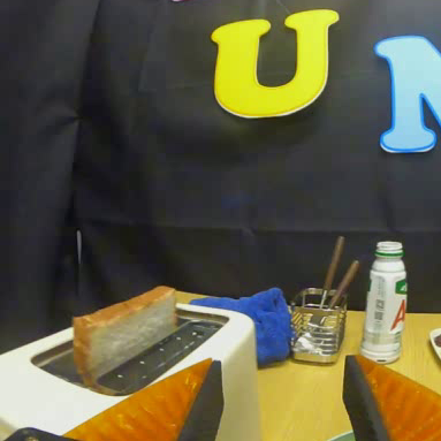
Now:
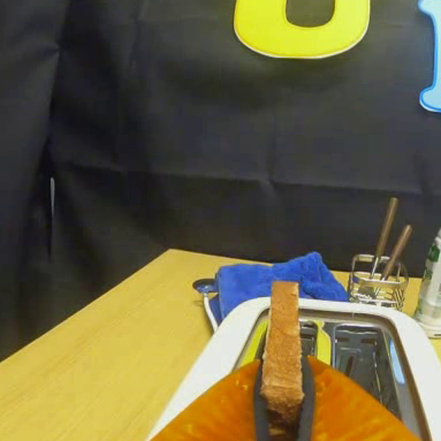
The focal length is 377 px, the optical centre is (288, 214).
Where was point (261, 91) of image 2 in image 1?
[241, 148]
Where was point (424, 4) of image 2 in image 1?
[380, 47]
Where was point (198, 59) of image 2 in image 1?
[188, 123]
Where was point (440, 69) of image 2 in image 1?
[398, 110]
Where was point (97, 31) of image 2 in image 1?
[105, 101]
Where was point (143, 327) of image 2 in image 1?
hidden
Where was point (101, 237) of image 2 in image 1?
[116, 281]
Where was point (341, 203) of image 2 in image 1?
[315, 244]
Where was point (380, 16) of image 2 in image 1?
[341, 65]
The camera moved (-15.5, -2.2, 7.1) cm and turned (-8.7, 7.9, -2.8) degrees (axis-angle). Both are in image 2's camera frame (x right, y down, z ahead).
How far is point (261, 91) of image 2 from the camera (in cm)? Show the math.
Same point in image 1: (241, 148)
Lens distortion: too large to triangulate
Estimated depth ≈ 70.1 cm
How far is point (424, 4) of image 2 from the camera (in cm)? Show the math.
Same point in image 1: (380, 47)
Lens distortion: too large to triangulate
Estimated depth ≈ 62.8 cm
